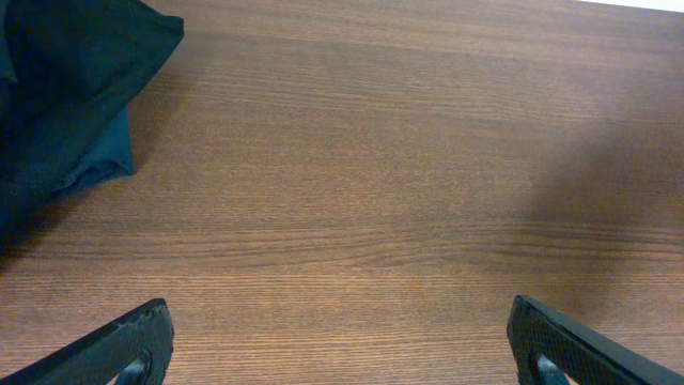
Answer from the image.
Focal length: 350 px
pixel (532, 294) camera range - 12 inches
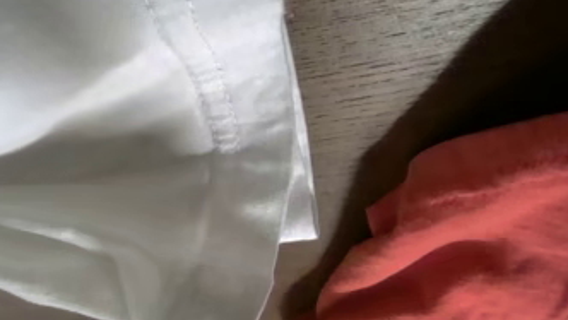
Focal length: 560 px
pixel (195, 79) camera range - 5 inches
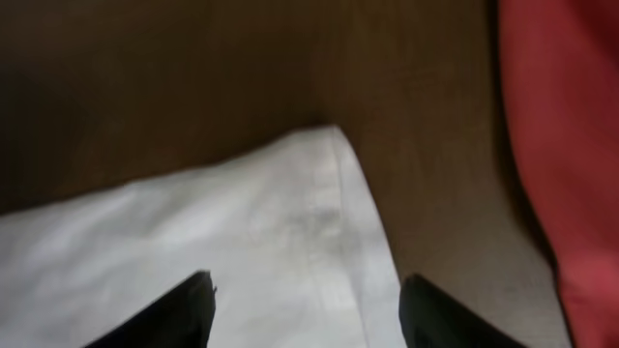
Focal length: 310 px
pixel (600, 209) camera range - 5 inches
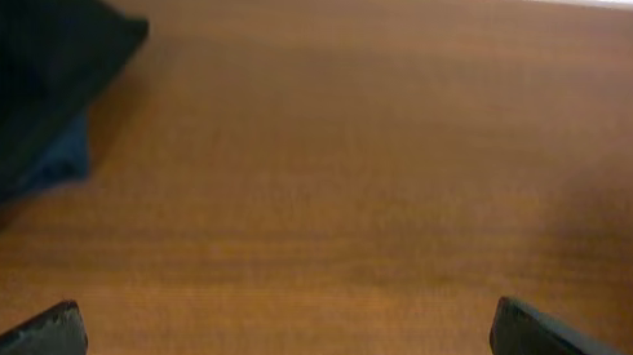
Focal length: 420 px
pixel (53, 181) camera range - 12 inches
